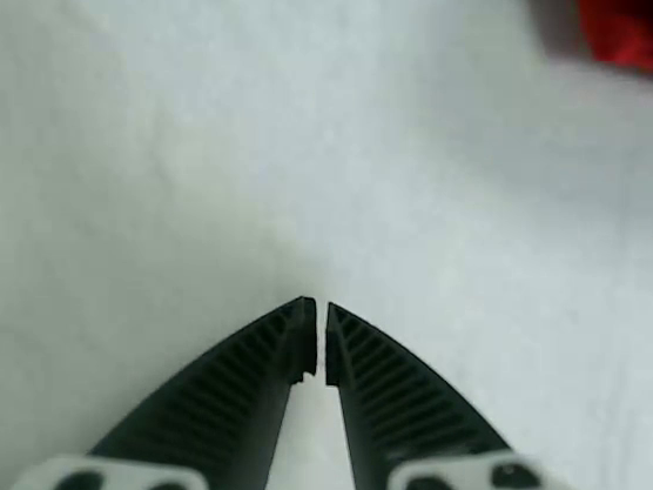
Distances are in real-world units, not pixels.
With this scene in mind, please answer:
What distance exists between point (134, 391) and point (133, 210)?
0.045 m

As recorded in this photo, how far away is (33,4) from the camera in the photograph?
14.2cm

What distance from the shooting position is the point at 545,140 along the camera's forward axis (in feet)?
0.473

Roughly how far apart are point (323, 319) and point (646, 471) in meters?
0.094

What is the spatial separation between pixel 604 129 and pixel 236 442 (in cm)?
12.6

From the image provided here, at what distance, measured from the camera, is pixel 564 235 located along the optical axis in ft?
0.467

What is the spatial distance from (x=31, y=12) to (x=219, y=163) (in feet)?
0.208

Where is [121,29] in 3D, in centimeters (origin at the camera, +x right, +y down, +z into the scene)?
(-5.4, -5.7, 14.2)

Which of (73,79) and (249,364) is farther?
(73,79)

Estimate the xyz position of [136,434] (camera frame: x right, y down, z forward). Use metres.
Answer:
(-0.030, 0.030, 0.087)

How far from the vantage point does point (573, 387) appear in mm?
139

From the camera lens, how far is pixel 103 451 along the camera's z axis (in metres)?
0.082

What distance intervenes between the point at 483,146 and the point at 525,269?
35mm

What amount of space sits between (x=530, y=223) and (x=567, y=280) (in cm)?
1.8

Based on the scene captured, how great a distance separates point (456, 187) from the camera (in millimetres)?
142

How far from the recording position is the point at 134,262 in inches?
5.38

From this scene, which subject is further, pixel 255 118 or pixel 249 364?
pixel 255 118

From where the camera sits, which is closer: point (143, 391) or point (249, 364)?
point (249, 364)

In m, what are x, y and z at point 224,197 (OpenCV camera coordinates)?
(-0.026, -0.012, 0.139)

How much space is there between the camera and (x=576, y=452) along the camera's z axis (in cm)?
13.7

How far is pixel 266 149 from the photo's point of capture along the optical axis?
0.141m
